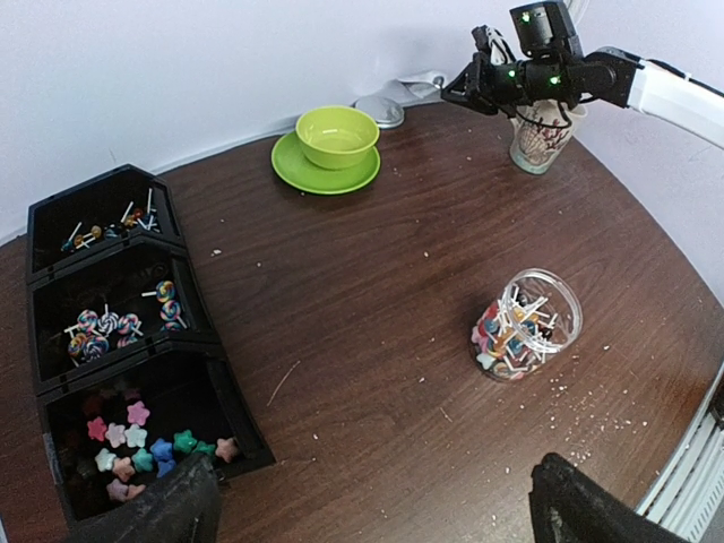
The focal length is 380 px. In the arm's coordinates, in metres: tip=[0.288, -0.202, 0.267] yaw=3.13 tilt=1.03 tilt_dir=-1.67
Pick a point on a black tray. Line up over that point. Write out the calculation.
Black tray: at (184, 381)
Where the gripper would land: (333, 500)
Gap right in the picture ≈ -0.150 m
Gap up in the picture ≈ 0.096 m
Picture right, in the arm's axes = (cos(yaw), sin(yaw)) = (cos(3.13), sin(3.13)) = (-1.000, 0.012)
Picture up, in the arm's axes = (-sin(yaw), cos(yaw)) = (-0.012, -1.000)
Move = gap right × picture right + gap up × picture up = -0.150 × (-1.000, 0.012) + 0.096 × (-0.012, -1.000) = (0.149, -0.098) m
Target = tip + move = (0.288, -0.202) + (0.149, -0.098) = (0.437, -0.300) m
Length of the move = √(0.149² + (-0.098)²) = 0.178 m
Already lined up (within 0.02 m)? 0.178 ≥ 0.02, so no
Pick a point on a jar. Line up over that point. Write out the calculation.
Jar: at (534, 319)
Where the gripper would land: (333, 500)
Gap right in the picture ≈ 0.197 m
Gap up in the picture ≈ 0.170 m
Picture right, in the arm's axes = (cos(yaw), sin(yaw)) = (cos(3.13), sin(3.13)) = (-1.000, 0.012)
Picture up, in the arm's axes = (-sin(yaw), cos(yaw)) = (-0.012, -1.000)
Move = gap right × picture right + gap up × picture up = 0.197 × (-1.000, 0.012) + 0.170 × (-0.012, -1.000) = (-0.199, -0.168) m
Target = tip + move = (0.288, -0.202) + (-0.199, -0.168) = (0.089, -0.370) m
Length of the move = √((-0.199)² + (-0.168)²) = 0.260 m
Already lined up (within 0.02 m)? 0.260 ≥ 0.02, so no
